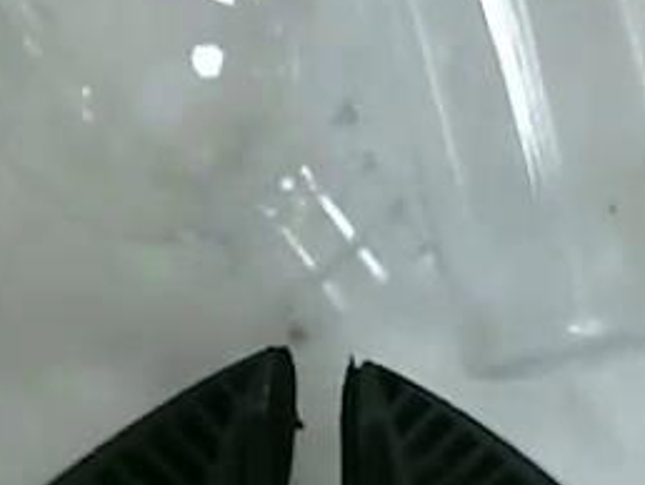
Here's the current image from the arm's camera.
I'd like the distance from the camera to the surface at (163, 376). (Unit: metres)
Roughly 0.143 m

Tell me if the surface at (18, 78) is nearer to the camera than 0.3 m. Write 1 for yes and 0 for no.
1

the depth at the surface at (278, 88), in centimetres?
Roughly 14.4 cm

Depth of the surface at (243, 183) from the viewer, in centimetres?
Roughly 14.3 cm

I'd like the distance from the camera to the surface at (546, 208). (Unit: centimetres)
Roughly 14.0 cm

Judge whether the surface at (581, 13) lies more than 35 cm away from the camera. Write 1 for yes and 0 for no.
0

